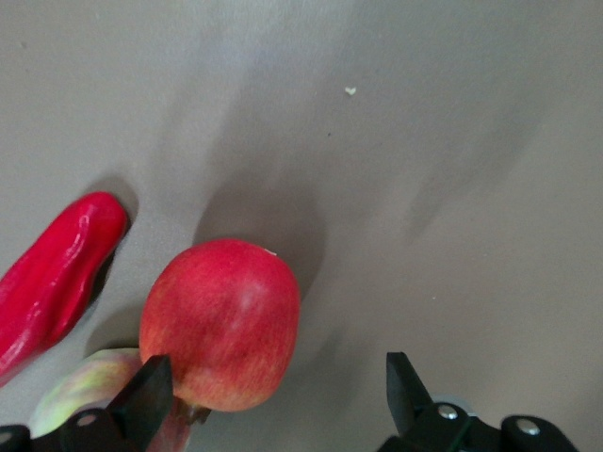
With image x growing to the right, if the target is the red chili seen at x=52, y=278 and the gripper is at the red apple seen at x=221, y=320, is the error (target x minus gripper x) negative or positive?
Options: positive | negative
negative
A hand reaching in from which edge of the photo is less likely to knock the peach seen at x=80, y=386, left or right?
Options: left | right
right
Tap the red chili seen at x=52, y=278 on its right side, camera view. Does the red chili seen at x=52, y=278 end up farther or closer, relative to the red apple seen at x=221, y=320?
Options: closer | farther
farther
